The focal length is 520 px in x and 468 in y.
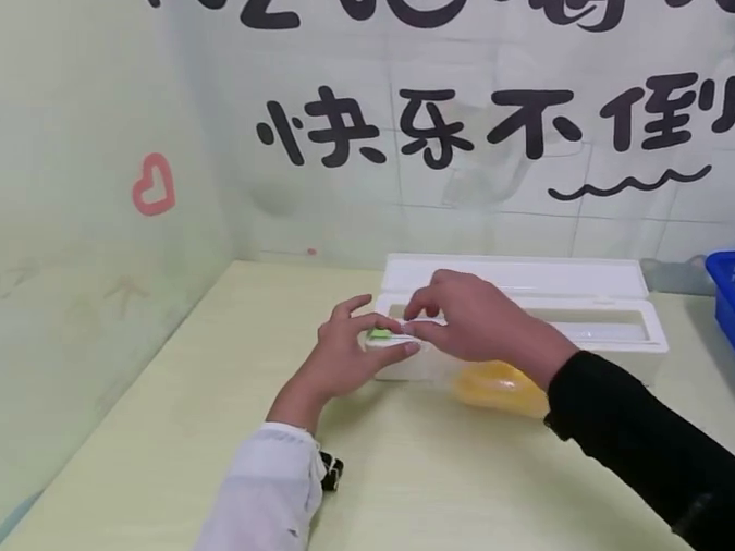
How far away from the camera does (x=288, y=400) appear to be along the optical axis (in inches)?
20.53

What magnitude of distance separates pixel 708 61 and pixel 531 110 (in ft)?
0.643

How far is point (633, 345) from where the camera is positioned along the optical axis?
0.552m

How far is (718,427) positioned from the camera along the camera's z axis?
53.0cm

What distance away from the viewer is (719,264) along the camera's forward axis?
0.585m

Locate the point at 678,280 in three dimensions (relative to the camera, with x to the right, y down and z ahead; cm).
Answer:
(44.4, 1.2, 67.9)

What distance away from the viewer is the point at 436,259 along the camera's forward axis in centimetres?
69.1

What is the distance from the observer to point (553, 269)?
2.104 ft

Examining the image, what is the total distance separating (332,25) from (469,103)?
0.169 meters

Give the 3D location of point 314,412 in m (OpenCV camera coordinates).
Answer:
(-0.045, 0.139, 0.518)

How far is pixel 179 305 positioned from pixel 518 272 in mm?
445

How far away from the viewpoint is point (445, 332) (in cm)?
47.7

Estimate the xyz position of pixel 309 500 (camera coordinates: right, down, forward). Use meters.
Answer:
(-0.046, 0.214, 0.491)

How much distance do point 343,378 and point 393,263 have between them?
0.682 ft

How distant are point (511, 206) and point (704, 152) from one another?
25.1cm

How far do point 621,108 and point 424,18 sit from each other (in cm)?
24.0

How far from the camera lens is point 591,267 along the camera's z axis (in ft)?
2.102

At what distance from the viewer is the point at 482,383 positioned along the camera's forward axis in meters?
0.586
